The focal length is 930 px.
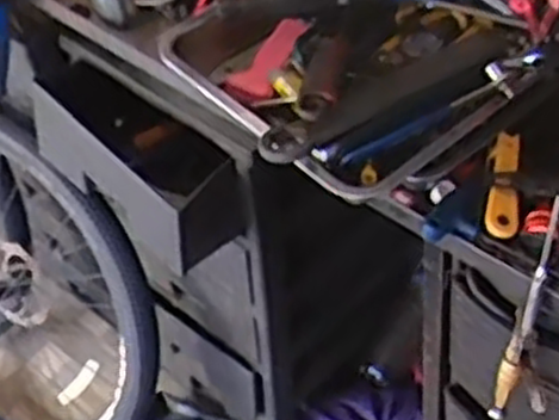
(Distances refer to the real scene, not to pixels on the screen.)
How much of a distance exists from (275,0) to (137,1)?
0.266m

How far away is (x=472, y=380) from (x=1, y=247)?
0.921m

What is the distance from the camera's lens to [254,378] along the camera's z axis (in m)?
1.494

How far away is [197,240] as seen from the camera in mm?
1321

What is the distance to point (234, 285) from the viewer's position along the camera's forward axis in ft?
4.417

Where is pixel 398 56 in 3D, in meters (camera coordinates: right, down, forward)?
(0.118, -0.151, 0.909)

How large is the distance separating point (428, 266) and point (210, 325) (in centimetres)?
60.0

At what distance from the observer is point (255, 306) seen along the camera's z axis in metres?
1.325

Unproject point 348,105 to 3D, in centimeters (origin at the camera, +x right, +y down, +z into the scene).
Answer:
(6.3, -9.4, 83.3)

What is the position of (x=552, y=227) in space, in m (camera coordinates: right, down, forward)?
(0.233, 0.015, 0.775)

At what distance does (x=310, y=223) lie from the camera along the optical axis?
1.469m

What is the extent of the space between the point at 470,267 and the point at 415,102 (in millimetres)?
165

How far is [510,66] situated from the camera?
35.27 inches

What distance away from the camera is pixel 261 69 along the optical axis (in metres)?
0.920

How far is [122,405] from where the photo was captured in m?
1.542

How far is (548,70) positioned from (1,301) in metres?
1.062

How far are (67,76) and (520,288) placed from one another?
0.739 m

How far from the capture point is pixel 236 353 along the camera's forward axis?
148.7 centimetres
